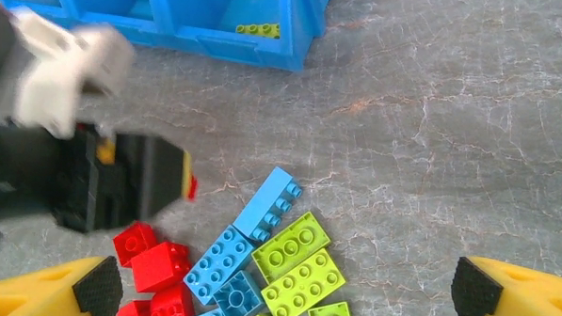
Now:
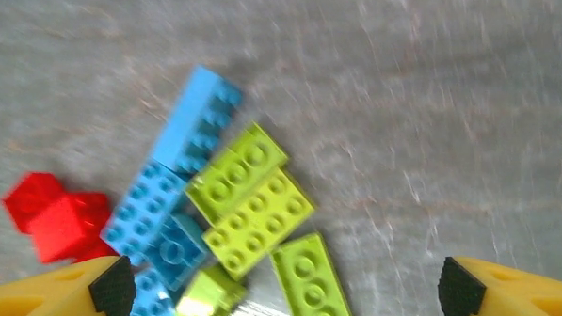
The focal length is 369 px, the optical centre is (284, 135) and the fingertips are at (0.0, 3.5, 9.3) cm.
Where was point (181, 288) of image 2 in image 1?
out of view
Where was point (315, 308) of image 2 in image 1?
out of view
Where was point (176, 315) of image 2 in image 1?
out of view
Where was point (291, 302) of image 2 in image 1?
out of view
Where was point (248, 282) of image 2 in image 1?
out of view
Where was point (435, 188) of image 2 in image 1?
[436, 281]
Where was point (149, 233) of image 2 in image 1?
[220, 281]
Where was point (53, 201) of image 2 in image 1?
[150, 246]
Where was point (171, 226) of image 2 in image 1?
[239, 278]
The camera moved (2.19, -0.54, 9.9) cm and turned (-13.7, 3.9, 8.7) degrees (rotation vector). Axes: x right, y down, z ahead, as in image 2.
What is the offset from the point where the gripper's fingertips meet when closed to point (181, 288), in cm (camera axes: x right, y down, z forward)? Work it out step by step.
In image 1: out of view, so can't triangulate
Depth ≈ 23.0 cm
Right of the camera = (x - centre x) × depth / focal length = (181 - 284) × 23.0 / 369 = -6.4 cm
Down from the camera = (y - centre y) × depth / focal length = (288 - 135) × 23.0 / 369 = 9.5 cm
Offset = (right, down, depth) - fingertips = (-6.4, 9.5, 23.0) - (0.0, 3.5, 9.3) = (-6.4, 6.0, 13.7) cm
If I closed now, would that point be between the fingertips? no
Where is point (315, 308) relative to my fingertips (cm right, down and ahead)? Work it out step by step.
In image 1: out of view, so can't triangulate
Depth ≈ 21.0 cm
Right of the camera ≈ 1.8 cm
Down from the camera ≈ 10.0 cm
Offset = (right, down, depth) - fingertips = (1.8, 10.0, 21.0) - (0.0, 3.5, 9.3) = (1.8, 6.5, 11.7) cm
If I closed now, would that point be between the fingertips? no
